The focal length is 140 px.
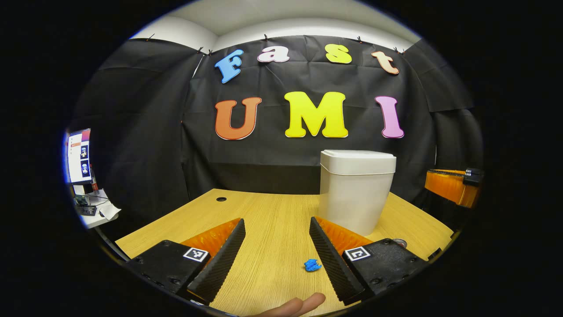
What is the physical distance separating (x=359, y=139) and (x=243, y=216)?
0.68 meters

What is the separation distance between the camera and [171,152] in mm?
672

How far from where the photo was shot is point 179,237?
11.14 inches

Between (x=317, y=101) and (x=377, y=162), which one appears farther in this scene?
(x=317, y=101)

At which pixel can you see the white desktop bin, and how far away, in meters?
(356, 197), 0.289 meters

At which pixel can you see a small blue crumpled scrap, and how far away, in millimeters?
[312, 265], 219 millimeters

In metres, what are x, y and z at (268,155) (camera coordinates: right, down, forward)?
(-0.055, -0.046, 0.714)

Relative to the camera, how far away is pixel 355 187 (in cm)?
28.5

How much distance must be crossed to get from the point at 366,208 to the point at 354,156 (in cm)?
15.5

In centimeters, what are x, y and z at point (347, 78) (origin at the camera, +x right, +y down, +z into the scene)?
(40.5, -58.0, 62.5)

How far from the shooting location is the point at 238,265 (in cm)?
23.1

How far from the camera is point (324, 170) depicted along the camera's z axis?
0.36 metres

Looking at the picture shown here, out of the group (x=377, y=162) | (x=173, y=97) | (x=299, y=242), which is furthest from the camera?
(x=173, y=97)

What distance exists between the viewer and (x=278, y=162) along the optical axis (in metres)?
0.71

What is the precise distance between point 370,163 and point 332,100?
1.776 feet

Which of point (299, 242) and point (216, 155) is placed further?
point (216, 155)

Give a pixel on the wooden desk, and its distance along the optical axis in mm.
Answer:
[268, 211], 518 mm

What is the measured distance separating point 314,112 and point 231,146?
48.9 cm

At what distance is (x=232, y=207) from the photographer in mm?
540

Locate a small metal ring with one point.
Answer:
(400, 241)

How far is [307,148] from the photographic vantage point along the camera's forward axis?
0.69 metres

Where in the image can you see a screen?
(79, 156)
